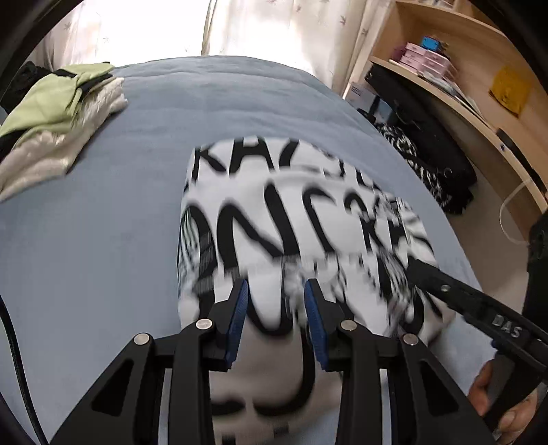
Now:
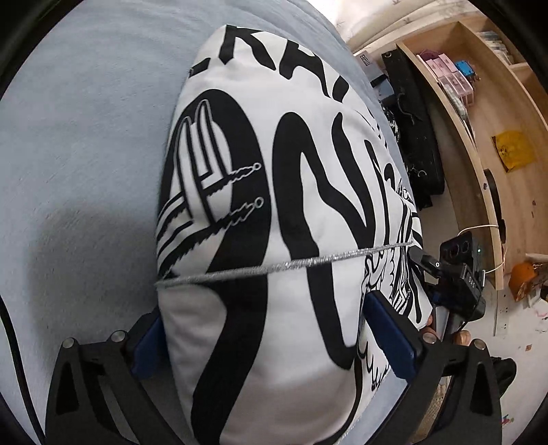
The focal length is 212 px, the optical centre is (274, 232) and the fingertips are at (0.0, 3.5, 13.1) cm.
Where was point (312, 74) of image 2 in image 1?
[257, 157]
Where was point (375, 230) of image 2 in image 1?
[299, 251]
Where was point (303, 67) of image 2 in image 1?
[250, 154]
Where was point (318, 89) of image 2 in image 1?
[260, 168]
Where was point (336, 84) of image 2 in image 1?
[285, 151]
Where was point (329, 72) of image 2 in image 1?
[276, 146]
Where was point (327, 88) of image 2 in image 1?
[272, 161]
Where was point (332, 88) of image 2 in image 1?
[278, 158]
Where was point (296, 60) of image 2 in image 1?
[242, 153]
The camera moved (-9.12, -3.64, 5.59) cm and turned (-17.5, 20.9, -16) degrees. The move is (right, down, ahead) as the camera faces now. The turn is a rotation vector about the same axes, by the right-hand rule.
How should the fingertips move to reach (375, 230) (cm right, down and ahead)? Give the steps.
Same point in image 1: (299, 251)
Lens distortion: small
Without the rotation = (299, 251) rotated by (17.5, -20.9, 16) degrees = (224, 180)
Disparity in x = 224 - 375 = -151 px
Pixels from centre = 224 - 274 = -50 px
Depth = (focal length * move right - pixels from centre * move ahead) / disparity = (212 * (-9.12) - (-50) * 5.59) / (-151) = (-1933.44 - (-279.5)) / (-151) = -1653.94 / (-151) = 11.0 cm
Right of the camera ≈ 5.7 cm
Down from the camera ≈ -0.1 cm
Offset = (right, down, depth) - fingertips = (5.7, -0.1, 11.0) - (0.0, 3.5, 13.1) = (5.7, -3.6, -2.1) cm
Between the fingers? no
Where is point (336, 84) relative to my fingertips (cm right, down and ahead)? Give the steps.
Same point in image 1: (285, 151)
Lens distortion: too large to triangulate
Depth by eye ≈ 14.6 cm
Right of the camera ≈ 5.5 cm
Down from the camera ≈ -12.9 cm
Offset = (right, down, depth) - fingertips = (5.5, -12.9, 14.6) - (0.0, 3.5, 13.1) = (5.5, -16.4, 1.5) cm
Between the fingers? no
